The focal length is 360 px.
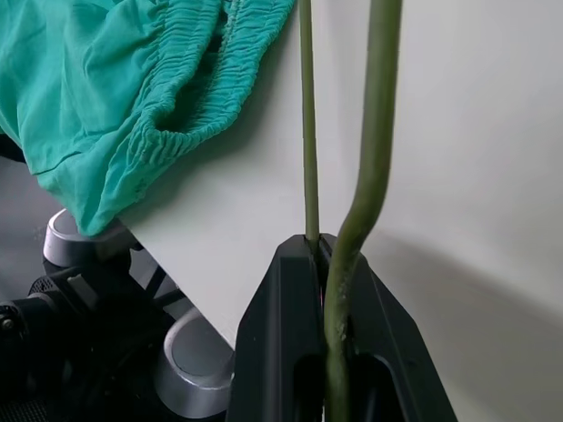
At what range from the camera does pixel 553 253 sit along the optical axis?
0.090 metres

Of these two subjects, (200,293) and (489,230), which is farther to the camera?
(200,293)

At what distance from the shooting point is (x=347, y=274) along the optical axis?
0.065m

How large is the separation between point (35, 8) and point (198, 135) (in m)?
0.152

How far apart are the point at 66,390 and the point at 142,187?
22.0cm

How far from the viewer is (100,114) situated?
162 millimetres

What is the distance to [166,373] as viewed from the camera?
0.992 feet

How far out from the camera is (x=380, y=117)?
5.2 centimetres

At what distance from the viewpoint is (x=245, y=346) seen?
0.060 meters

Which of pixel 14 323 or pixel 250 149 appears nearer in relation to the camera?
pixel 250 149

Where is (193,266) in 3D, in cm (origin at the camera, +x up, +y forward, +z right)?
(-2.4, 15.4, -3.8)

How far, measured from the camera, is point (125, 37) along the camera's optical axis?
0.510 ft

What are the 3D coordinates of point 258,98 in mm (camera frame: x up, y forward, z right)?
(43, 138, -9)

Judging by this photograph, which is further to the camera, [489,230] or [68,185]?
[68,185]

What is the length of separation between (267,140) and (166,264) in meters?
0.074

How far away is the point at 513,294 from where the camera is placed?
9.4 cm
